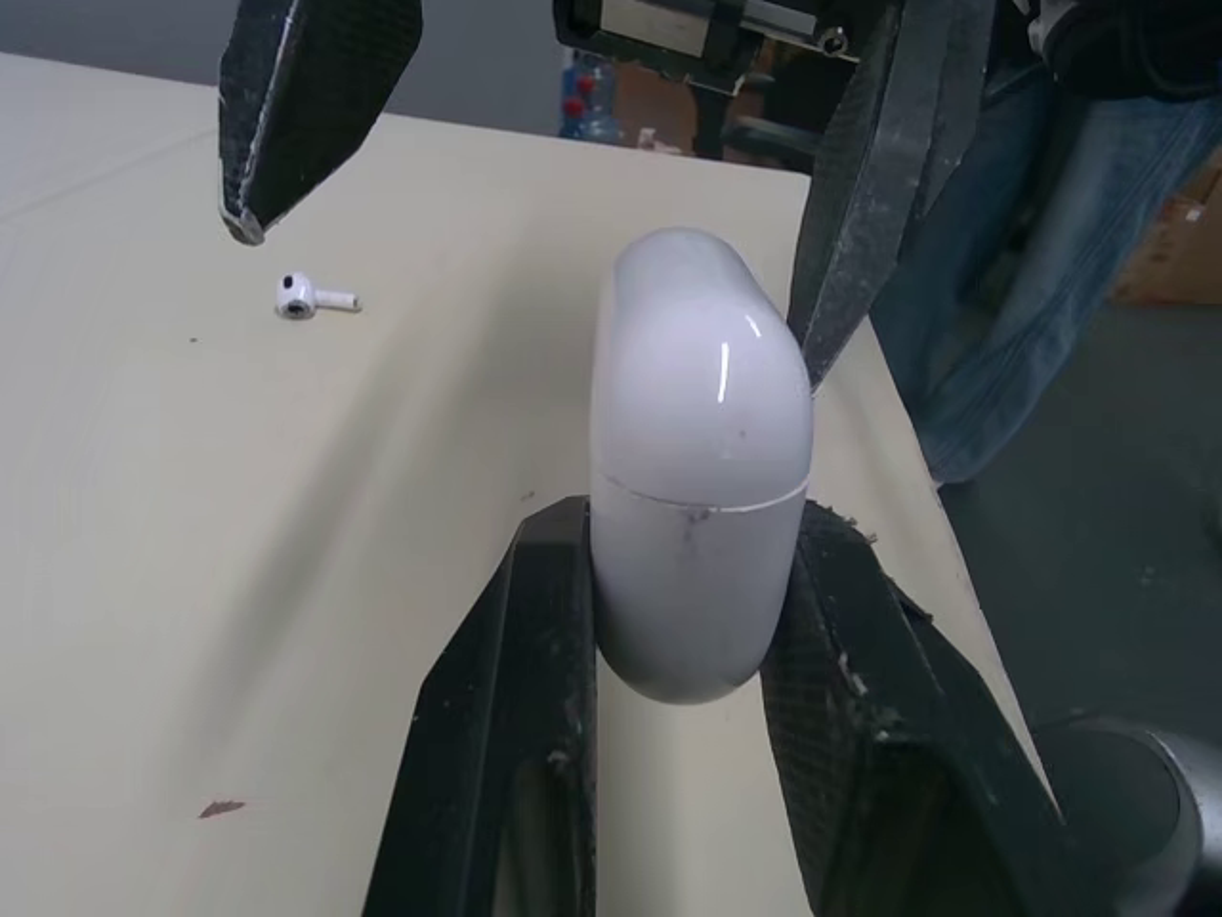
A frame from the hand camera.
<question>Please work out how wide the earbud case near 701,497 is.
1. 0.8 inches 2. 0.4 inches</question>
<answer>1</answer>
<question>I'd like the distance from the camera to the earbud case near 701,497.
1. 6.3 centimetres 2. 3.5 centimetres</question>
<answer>1</answer>
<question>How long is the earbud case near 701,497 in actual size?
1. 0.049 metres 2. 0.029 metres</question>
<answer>1</answer>
